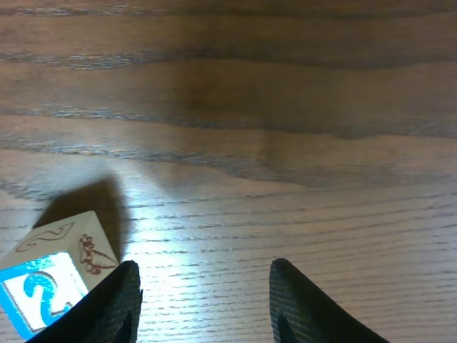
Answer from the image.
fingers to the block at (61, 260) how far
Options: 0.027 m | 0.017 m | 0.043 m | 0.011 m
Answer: 0.043 m
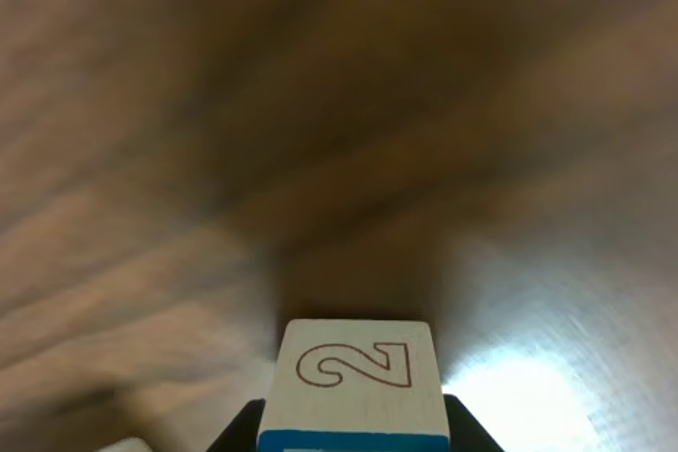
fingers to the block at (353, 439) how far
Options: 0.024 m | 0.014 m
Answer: 0.024 m
